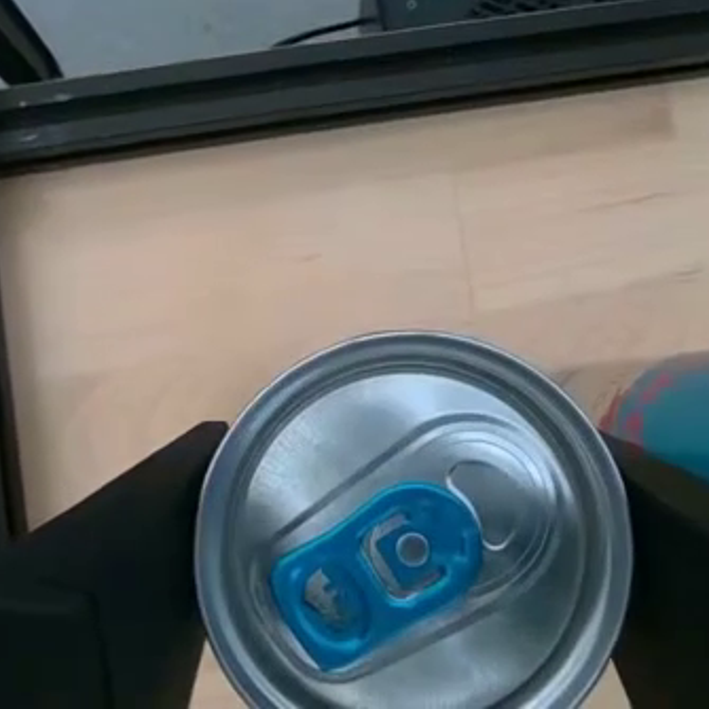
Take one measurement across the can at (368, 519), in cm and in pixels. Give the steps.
Actual span: about 5.1 cm
Endpoints: (200, 519), (627, 519)
Apparent span = 627 - 200 = 427 px
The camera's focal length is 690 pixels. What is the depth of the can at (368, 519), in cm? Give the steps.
Depth = focal length * actual span / apparent span = 690 * 5.1 / 427 = 8.2 cm
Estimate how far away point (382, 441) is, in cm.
8.5
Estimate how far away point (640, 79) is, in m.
0.226
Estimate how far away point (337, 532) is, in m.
0.081
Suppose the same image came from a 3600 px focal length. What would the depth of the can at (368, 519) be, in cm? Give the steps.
Depth = focal length * actual span / apparent span = 3600 * 5.1 / 427 = 43.0 cm
